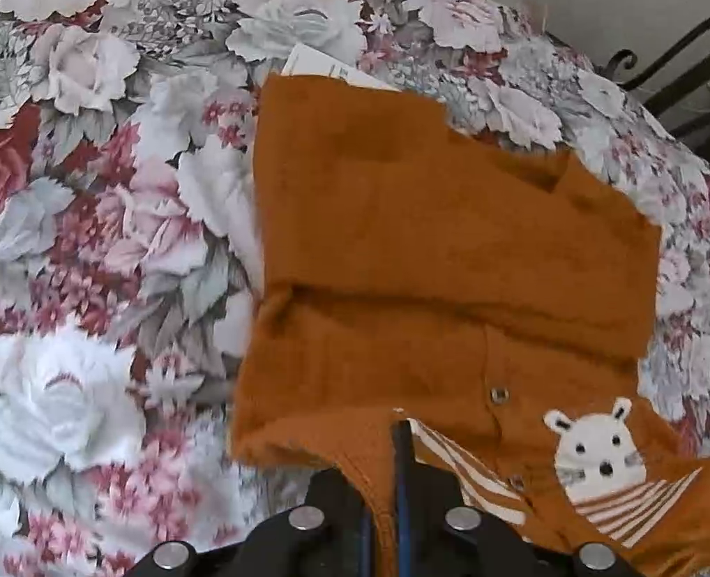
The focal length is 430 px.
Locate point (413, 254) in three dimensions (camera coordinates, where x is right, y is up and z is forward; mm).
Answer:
(35, 21, 264)

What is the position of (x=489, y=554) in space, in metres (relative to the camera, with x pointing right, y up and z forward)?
(0.023, -0.046, 0.062)

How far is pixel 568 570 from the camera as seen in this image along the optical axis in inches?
2.36

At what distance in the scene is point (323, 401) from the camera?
0.225m

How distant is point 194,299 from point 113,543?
0.137 metres

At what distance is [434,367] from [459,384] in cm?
1.9

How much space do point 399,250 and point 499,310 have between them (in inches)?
3.06

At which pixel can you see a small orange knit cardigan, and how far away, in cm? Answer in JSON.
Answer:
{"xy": [444, 289], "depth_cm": 26.5}

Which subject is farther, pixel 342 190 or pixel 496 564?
pixel 342 190

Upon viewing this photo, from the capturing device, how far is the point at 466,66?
31.1cm

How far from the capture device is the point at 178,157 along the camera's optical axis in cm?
23.4

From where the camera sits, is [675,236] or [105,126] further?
[675,236]

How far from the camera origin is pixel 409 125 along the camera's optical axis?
0.922ft

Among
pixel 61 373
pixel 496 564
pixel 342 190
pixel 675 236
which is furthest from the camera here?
pixel 675 236

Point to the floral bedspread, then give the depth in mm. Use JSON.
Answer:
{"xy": [38, 219], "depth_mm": 199}

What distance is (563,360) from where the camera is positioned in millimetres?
284

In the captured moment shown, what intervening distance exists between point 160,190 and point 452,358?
200mm

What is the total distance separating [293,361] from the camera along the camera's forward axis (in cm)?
22.7

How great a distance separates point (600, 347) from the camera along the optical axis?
0.293m
